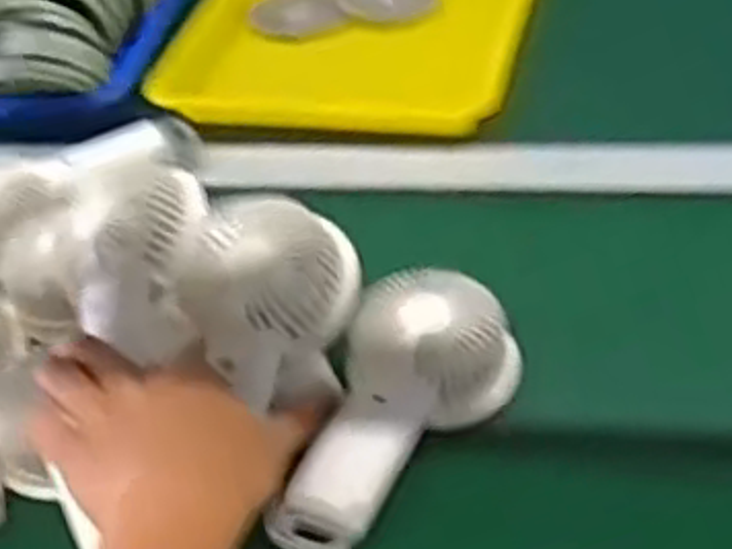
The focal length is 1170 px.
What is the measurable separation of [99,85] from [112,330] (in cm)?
27.3

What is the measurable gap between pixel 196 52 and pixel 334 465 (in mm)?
413

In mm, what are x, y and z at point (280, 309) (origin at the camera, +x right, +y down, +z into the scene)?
(-44, 18, 602)

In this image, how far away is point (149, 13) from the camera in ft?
2.950

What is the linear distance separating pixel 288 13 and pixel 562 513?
498 mm

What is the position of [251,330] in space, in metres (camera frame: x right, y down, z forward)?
(-0.057, 0.028, 0.590)

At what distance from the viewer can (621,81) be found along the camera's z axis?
981mm

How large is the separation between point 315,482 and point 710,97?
1.898 ft

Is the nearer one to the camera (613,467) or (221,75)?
(613,467)

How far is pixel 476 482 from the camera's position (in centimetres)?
56.3

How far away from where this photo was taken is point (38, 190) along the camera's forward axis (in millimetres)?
740

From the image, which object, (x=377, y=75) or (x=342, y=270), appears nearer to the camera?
(x=342, y=270)

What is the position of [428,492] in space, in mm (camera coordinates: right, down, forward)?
(30, 105, 563)

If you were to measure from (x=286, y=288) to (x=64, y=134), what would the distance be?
0.278 meters

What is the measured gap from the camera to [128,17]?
880 mm

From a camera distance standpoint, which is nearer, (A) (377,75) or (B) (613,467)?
(B) (613,467)

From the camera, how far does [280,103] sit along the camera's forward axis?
80.7cm

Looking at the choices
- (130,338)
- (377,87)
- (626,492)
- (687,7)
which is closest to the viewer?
(626,492)

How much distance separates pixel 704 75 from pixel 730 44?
0.033 metres

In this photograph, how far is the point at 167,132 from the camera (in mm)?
790

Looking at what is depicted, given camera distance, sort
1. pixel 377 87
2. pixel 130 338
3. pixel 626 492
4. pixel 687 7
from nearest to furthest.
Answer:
pixel 626 492
pixel 130 338
pixel 377 87
pixel 687 7

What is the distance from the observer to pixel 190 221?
623 mm

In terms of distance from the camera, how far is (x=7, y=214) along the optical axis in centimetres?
73.9
